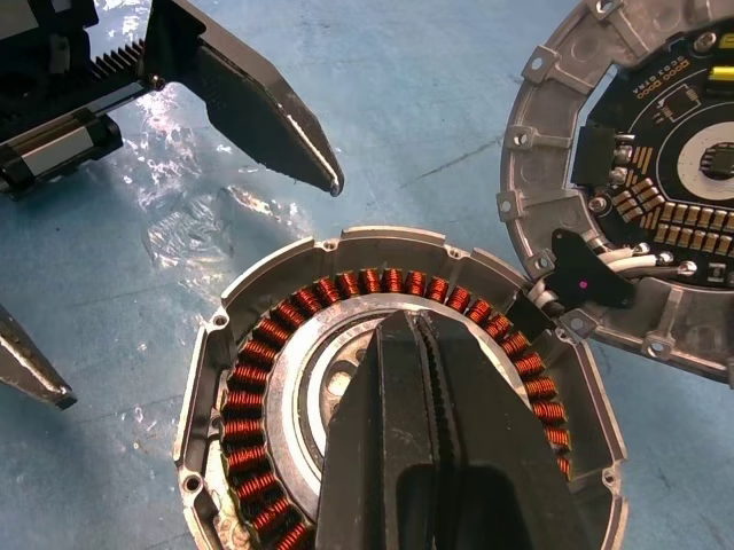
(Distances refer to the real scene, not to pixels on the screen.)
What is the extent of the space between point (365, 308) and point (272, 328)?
0.02 meters

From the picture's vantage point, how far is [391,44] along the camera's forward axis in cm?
25.1

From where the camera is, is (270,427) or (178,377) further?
(178,377)

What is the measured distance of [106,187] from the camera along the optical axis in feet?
0.55

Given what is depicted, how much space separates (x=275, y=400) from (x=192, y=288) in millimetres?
62

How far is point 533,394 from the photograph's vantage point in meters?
0.11

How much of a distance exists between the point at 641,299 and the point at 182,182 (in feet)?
0.51

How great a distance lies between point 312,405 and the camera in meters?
0.10

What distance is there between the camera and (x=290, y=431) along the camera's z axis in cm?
9.9

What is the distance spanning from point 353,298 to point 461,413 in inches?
2.36

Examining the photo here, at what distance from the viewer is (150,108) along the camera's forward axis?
194 millimetres

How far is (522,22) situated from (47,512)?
1.101 ft

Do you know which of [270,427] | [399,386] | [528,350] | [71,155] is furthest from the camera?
[71,155]

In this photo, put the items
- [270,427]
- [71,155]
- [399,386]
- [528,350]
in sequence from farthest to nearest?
1. [71,155]
2. [528,350]
3. [270,427]
4. [399,386]

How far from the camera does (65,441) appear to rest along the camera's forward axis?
117 mm

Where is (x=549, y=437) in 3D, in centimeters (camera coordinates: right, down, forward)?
(4.4, 3.8, 10.5)

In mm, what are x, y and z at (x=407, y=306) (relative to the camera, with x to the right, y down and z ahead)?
(13, 8, 121)

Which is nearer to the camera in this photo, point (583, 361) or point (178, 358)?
point (583, 361)

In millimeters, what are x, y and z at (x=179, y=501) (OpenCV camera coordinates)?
(-45, 57, 113)

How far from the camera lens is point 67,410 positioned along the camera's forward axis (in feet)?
0.40

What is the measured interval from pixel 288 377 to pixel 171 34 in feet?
0.40

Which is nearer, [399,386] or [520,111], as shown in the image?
[399,386]

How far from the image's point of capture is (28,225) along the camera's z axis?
0.15m
